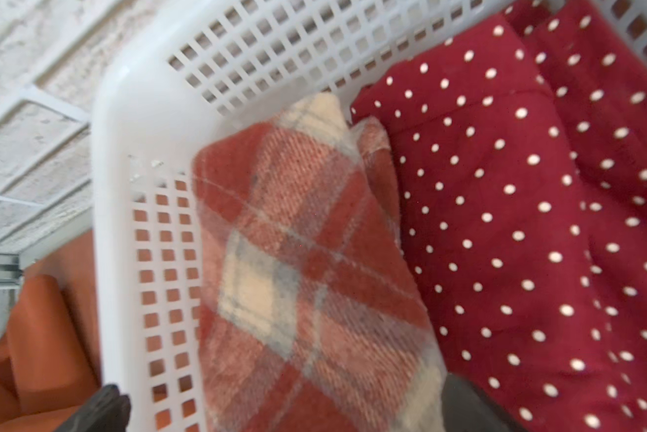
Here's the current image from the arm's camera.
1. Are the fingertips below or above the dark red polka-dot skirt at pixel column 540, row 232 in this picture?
In the picture, the fingertips are below the dark red polka-dot skirt at pixel column 540, row 232.
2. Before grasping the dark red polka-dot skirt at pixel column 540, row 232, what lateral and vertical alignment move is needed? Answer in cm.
9.5 cm right and 2.2 cm up, roughly.
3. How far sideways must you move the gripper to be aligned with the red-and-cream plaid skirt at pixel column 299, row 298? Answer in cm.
It's 0.4 cm right.
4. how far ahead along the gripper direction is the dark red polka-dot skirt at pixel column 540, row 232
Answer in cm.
About 4.5 cm, forward only.
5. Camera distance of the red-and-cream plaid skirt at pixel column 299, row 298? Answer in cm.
It's 14.4 cm away.
